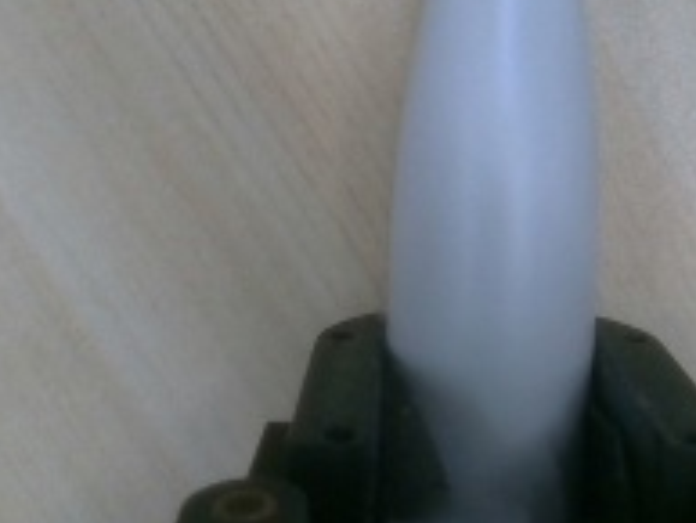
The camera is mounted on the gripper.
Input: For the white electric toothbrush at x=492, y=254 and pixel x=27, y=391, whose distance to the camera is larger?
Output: Pixel x=27, y=391, it's more distant.
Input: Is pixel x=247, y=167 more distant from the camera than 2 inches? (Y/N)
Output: Y
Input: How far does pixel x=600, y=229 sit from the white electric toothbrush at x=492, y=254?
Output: Looks like 1.2 inches.
